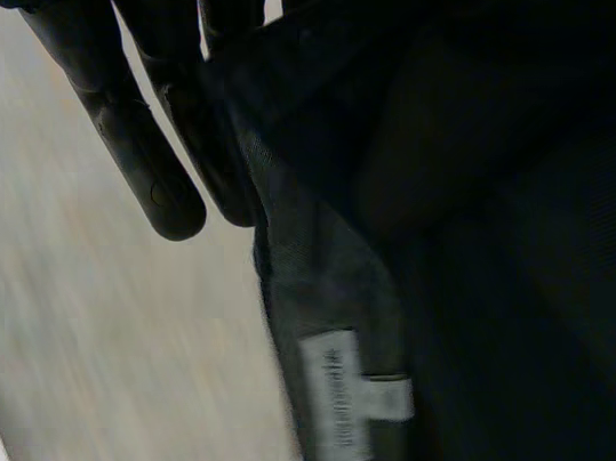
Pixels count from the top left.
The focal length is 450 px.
Prompt: From this vantage point, how far off is the surface at <237, 435>? (in centimeters)
Response: approx. 59.6 cm

Prompt: How far is the surface at <6, 450> from me, looking through this camera? (in centimeters)
Response: approx. 54.8 cm

Prompt: What distance separates the surface at <124, 457> from the camera? (in centimeters)
Response: approx. 57.7 cm

Prompt: Give the depth of the surface at <73, 114> relative to the camera. (in centimeters)
Response: approx. 59.6 cm

Prompt: How far does the surface at <1, 234> lie from the point of view of this shot? (in centimeters)
Response: approx. 57.9 cm

